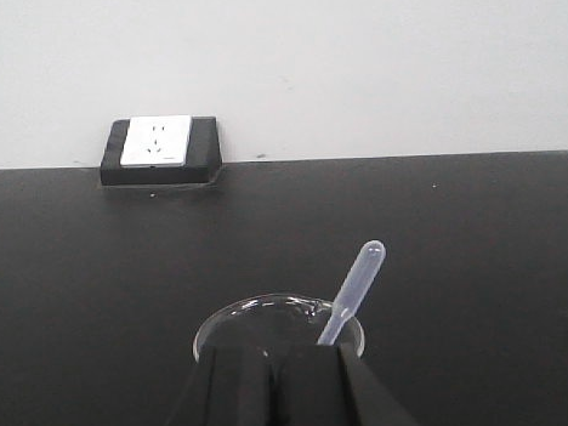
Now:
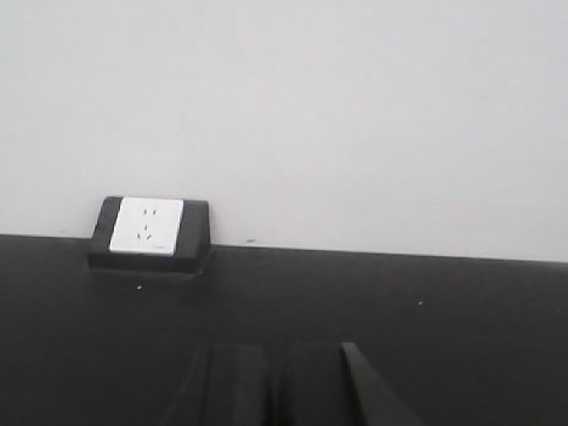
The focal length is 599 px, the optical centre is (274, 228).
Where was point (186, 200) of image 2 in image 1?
[193, 117]
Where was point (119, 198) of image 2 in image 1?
[128, 120]
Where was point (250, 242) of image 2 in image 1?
[260, 157]
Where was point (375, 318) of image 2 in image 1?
[389, 201]
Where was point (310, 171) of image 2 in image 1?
[315, 76]
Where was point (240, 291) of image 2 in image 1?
[252, 191]
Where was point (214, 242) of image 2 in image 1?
[224, 160]
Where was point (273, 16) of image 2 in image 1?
out of view
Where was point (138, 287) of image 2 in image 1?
[152, 194]
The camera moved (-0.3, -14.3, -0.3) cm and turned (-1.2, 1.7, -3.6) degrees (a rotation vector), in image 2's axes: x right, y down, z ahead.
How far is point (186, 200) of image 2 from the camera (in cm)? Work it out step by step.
In image 1: (193, 117)
Lens distortion: small
With the camera's turn undone = (193, 117) rotated by (1.2, -1.7, 3.6) degrees = (182, 98)
Disparity in y = 98 - 200 = -102 px
Pixels from centre = 98 - 228 = -130 px
Depth = (focal length * move down - pixels from centre * move ahead) / disparity = (599 * (-14.3) - (-130) * (-0.3)) / (-102) = (-8565.7 - 39) / (-102) = -8604.7 / (-102) = 84.4 cm
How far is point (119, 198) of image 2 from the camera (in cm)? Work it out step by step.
In image 1: (128, 120)
Lens distortion: small
With the camera's turn undone = (128, 120) rotated by (1.2, -1.7, 3.6) degrees = (116, 96)
Disparity in y = 96 - 198 = -102 px
Pixels from centre = 96 - 228 = -132 px
Depth = (focal length * move down - pixels from centre * move ahead) / disparity = (599 * (-14.3) - (-132) * (-0.3)) / (-102) = (-8565.7 - 39.6) / (-102) = -8605.3 / (-102) = 84.4 cm
